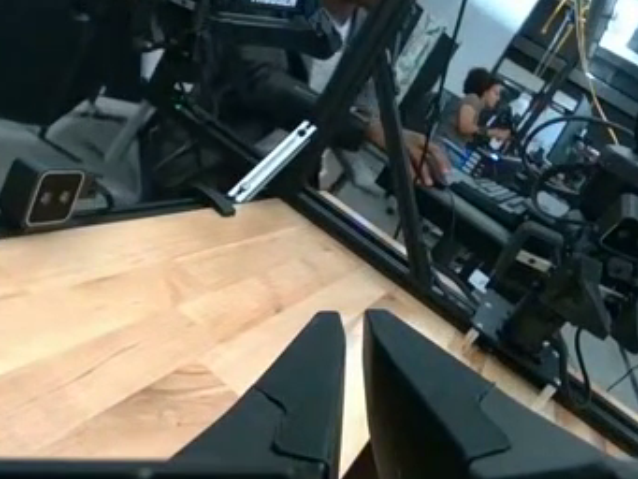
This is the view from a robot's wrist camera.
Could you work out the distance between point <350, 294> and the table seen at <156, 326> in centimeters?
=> 29.1 centimetres
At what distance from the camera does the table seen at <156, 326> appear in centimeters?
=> 41.5 centimetres
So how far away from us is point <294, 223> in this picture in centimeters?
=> 76.7 centimetres
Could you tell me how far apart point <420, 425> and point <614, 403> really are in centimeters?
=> 83.5 centimetres
